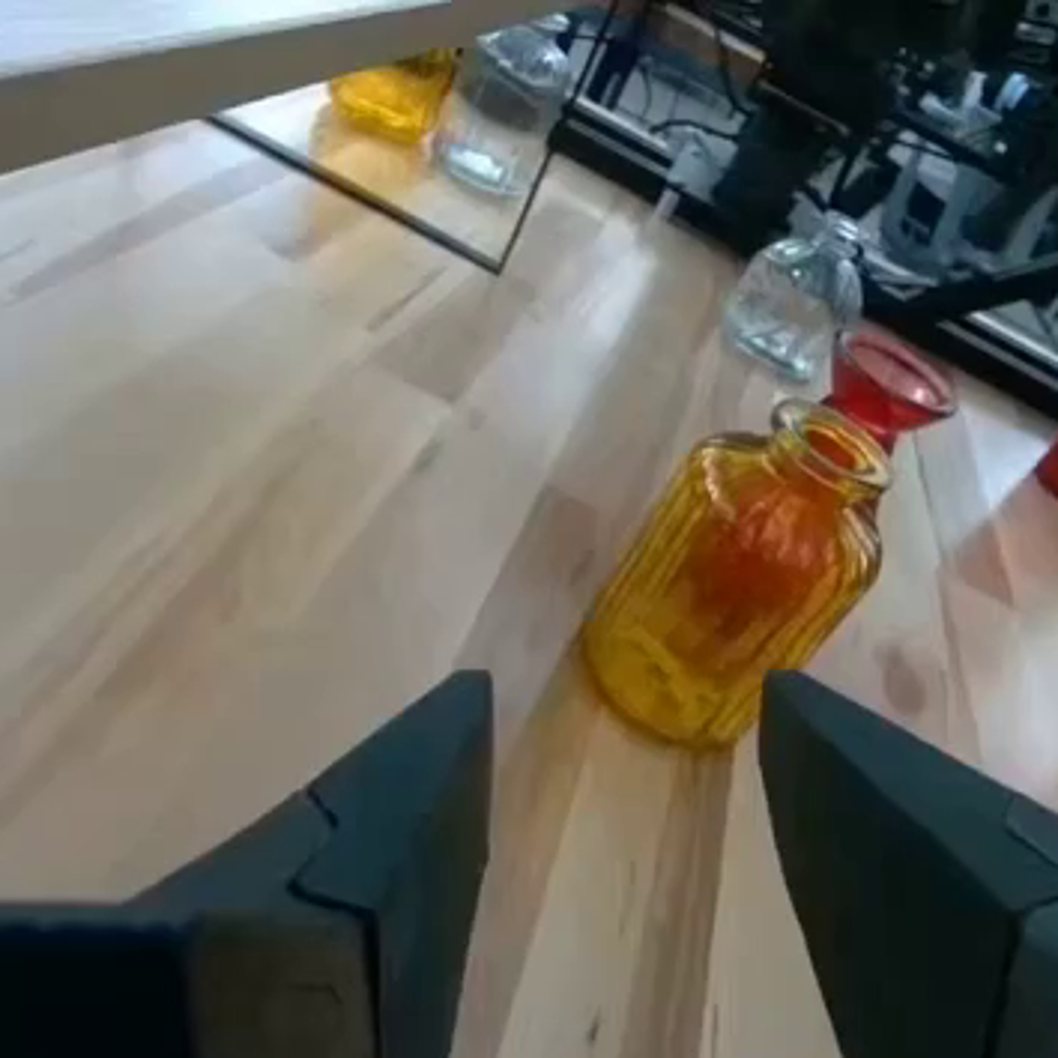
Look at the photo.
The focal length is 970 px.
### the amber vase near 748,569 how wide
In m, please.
0.058 meters

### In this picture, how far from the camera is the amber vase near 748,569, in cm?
24.9 centimeters

